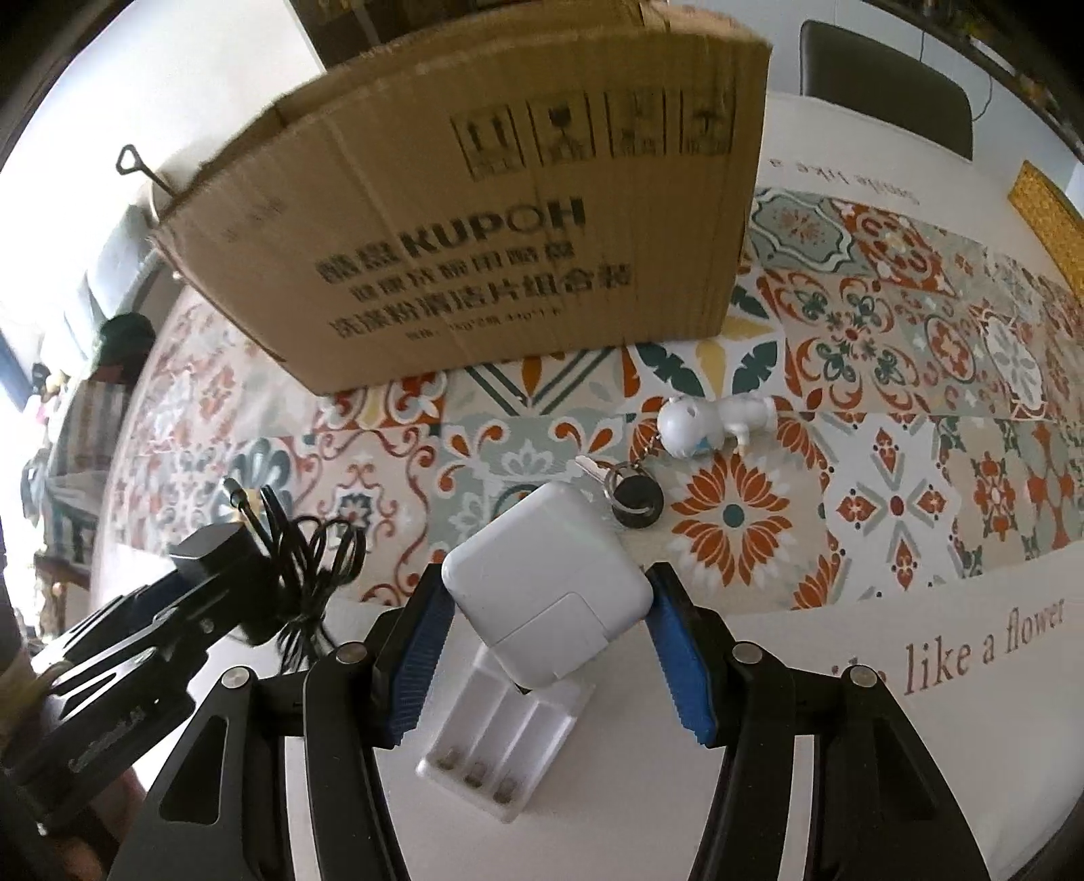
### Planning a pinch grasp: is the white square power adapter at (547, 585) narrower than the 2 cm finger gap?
nope

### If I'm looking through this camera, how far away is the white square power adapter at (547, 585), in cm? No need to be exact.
9

